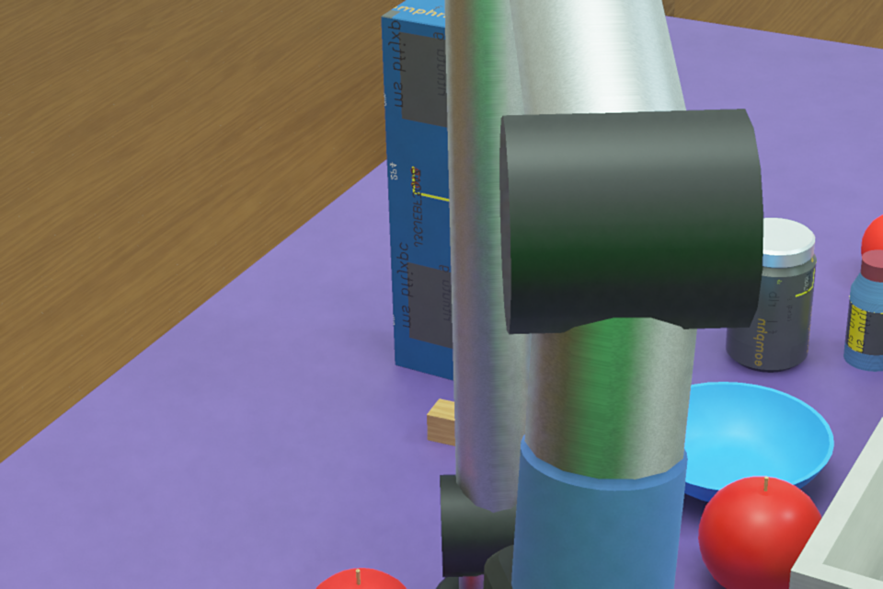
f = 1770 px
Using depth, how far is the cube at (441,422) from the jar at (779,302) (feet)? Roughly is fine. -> 1 foot
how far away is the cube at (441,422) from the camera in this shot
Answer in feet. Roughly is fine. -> 4 feet
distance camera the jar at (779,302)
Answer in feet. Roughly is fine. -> 5 feet
